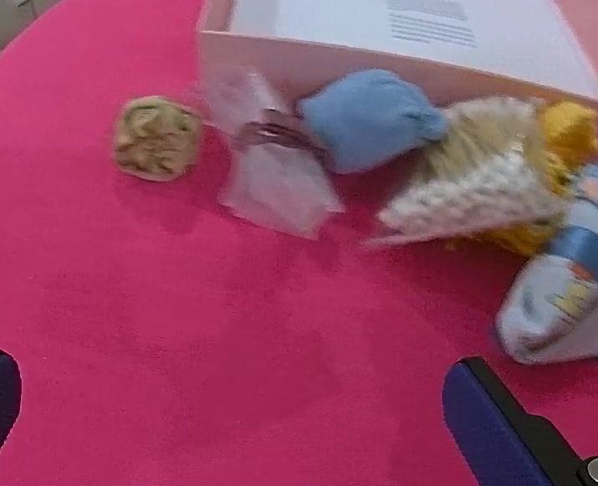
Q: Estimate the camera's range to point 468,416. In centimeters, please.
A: Around 10.3cm.
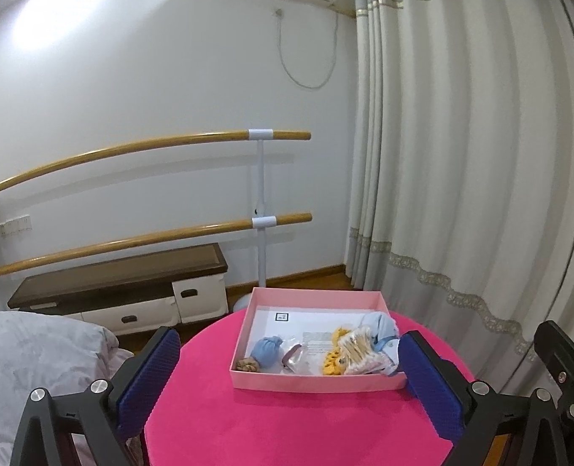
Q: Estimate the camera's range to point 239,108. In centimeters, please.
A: Around 113.9cm.
